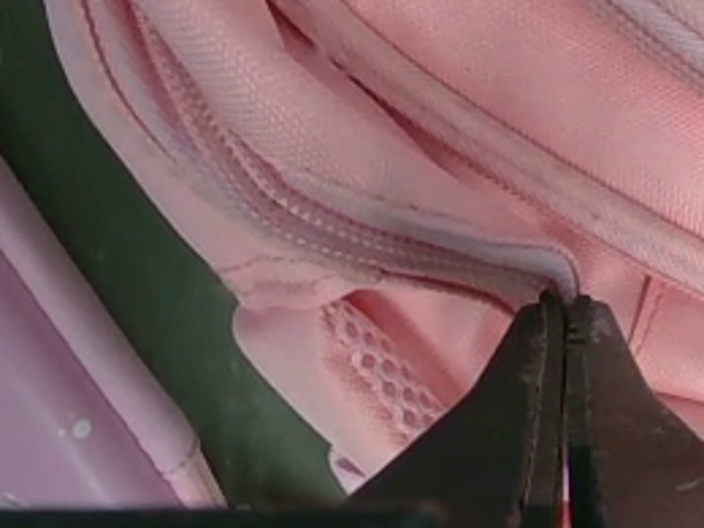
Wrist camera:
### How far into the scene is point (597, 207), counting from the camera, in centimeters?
Roughly 15.4 centimeters.

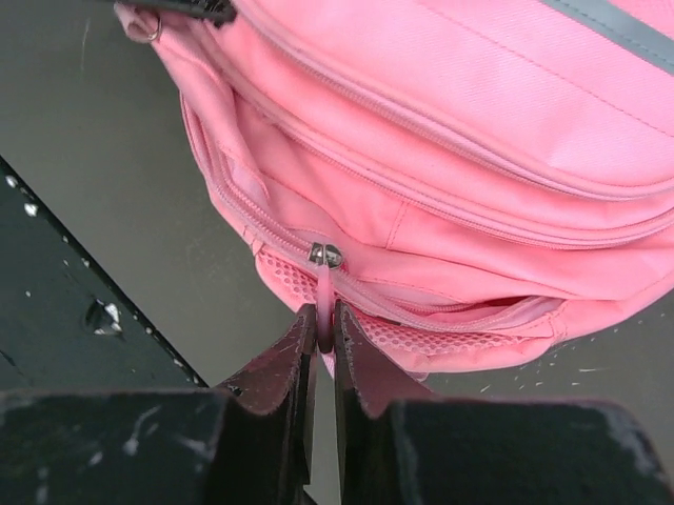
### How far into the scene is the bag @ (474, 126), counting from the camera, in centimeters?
Roughly 15.4 centimeters.

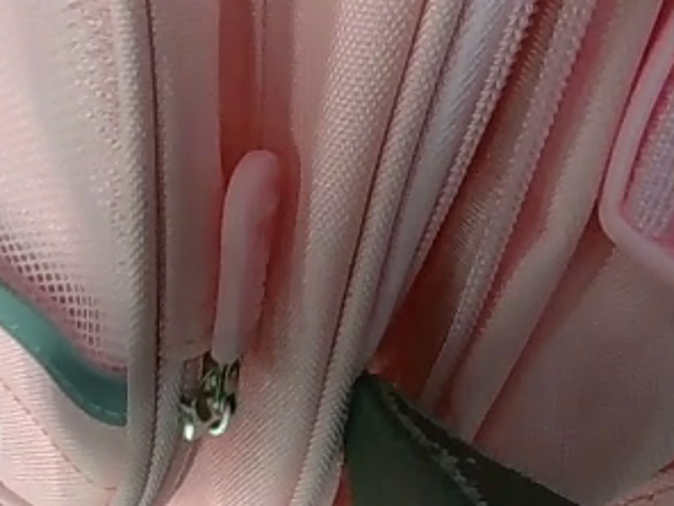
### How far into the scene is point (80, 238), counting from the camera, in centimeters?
Roughly 12.5 centimeters.

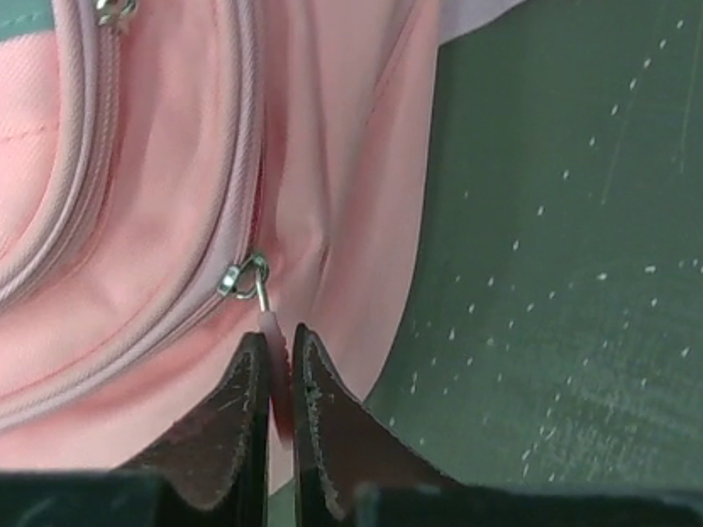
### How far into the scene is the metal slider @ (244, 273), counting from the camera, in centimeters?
Roughly 14.3 centimeters.

